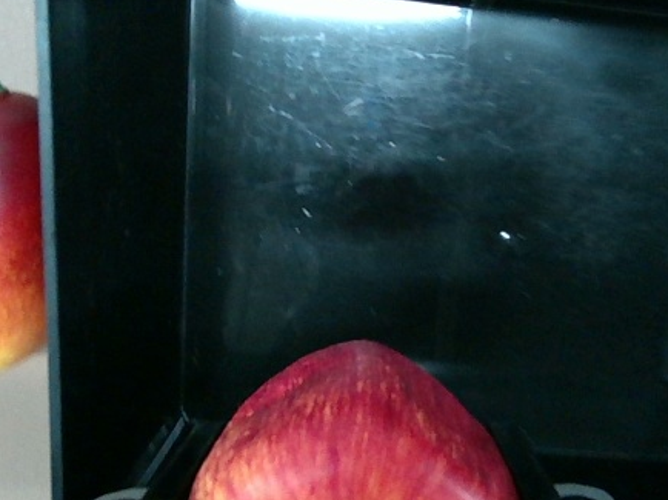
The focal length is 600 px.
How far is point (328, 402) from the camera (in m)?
0.128
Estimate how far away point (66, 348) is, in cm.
18.7
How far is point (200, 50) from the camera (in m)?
0.256
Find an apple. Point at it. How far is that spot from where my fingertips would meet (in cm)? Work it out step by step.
Where the fingertips would meet: at (359, 446), depth ≈ 16.4 cm
Apple: at (350, 470), depth ≈ 11.5 cm
Forward = object depth - fingertip depth = 11.5 - 16.4 = -4.9 cm
Right of the fingertips ≈ 0.1 cm
Down from the fingertips ≈ -1.4 cm
Distance = √(forward² + right² + down²) = √((-4.9)² + 0.1² + (-1.4)²) = 5.1 cm
